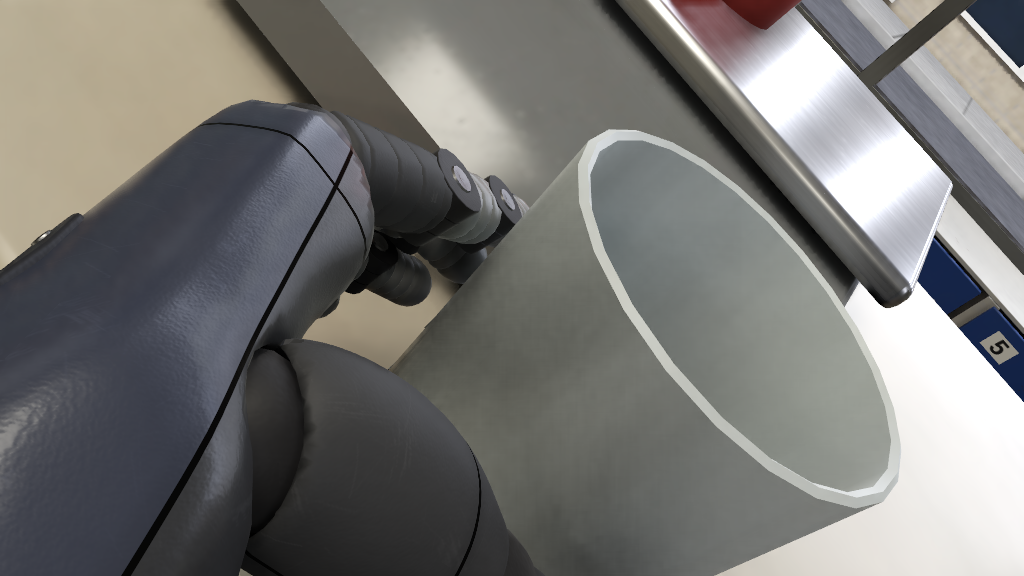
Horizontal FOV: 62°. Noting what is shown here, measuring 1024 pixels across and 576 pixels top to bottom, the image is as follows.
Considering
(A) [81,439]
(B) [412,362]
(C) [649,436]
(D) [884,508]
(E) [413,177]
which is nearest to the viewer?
(A) [81,439]

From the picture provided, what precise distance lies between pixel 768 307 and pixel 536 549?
0.088 metres

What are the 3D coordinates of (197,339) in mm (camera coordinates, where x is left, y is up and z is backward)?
(33, -5, -89)

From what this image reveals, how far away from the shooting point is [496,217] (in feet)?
0.651

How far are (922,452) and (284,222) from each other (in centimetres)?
49.3

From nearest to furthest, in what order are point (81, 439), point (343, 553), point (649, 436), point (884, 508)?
point (81, 439) < point (343, 553) < point (649, 436) < point (884, 508)

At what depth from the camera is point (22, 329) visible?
3.16 inches

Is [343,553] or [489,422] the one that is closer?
[343,553]

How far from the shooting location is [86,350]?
8.0cm

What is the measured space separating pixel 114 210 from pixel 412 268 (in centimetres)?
12.6

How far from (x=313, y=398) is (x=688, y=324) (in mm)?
144

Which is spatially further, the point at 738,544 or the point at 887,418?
the point at 887,418

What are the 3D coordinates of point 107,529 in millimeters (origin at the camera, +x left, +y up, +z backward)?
(34, -21, -73)

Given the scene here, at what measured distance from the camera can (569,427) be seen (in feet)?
0.491

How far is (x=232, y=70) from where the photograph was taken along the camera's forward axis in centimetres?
31.1

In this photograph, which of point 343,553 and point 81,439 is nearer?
point 81,439

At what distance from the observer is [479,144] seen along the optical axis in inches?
11.63

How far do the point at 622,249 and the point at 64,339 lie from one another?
0.154 m

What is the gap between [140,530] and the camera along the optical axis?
75 millimetres

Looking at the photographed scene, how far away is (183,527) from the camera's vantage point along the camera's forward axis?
0.256 feet

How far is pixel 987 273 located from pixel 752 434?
192.6cm

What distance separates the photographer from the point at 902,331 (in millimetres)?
622

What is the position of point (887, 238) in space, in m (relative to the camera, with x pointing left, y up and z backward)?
(-0.144, 0.019, -0.329)
